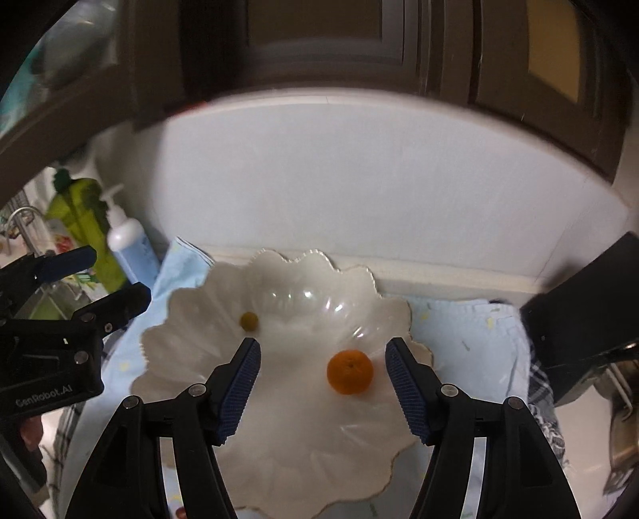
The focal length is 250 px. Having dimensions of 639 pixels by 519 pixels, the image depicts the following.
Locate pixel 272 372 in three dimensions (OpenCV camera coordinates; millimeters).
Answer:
(-56, 108, 252)

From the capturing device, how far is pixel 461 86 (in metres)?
0.19

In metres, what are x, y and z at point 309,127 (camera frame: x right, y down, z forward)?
(-0.013, -0.140, 0.204)

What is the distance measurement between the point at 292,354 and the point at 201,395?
20.7cm

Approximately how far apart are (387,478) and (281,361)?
6.79 inches

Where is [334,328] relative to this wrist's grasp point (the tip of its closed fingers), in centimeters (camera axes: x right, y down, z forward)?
(1.2, 2.6, 15.2)

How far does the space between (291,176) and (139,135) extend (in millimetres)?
215

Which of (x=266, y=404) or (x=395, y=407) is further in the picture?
(x=266, y=404)

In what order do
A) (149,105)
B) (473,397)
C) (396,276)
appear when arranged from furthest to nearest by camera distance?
(396,276) > (473,397) > (149,105)

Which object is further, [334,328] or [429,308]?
[429,308]

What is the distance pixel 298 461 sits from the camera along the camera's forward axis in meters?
0.17

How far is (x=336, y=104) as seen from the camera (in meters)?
0.18

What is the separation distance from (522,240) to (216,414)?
1.193 feet

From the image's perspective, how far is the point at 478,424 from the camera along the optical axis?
0.192 feet

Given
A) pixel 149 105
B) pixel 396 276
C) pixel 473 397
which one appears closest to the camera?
pixel 149 105

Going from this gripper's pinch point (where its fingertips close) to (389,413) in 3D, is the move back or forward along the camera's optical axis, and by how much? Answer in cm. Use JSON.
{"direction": "forward", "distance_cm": 6.3}

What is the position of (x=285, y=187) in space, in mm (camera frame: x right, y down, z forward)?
(-41, -95, 254)

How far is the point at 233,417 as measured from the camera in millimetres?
74

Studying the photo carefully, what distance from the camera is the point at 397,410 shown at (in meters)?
0.19

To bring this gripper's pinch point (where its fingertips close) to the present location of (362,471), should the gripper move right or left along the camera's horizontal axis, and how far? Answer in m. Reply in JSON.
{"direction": "right", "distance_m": 0.029}

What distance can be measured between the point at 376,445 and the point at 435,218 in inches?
9.44

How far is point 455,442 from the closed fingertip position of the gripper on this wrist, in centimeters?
8.8

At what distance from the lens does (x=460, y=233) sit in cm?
26.2

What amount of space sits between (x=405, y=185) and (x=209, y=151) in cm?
21.6

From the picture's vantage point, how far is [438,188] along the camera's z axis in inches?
9.00

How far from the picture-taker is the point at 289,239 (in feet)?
1.00
